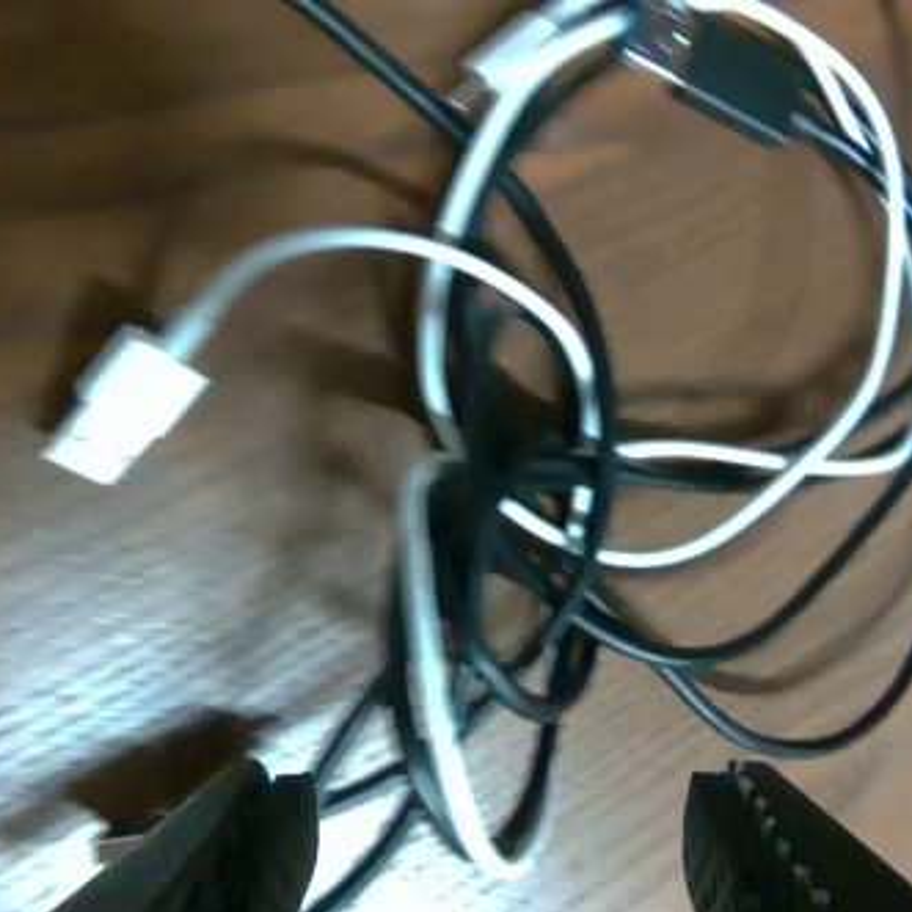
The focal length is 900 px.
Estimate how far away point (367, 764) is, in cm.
18.6
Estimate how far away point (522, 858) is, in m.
0.203
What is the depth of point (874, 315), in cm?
23.2
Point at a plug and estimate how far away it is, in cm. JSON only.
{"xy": [139, 387], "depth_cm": 14.4}
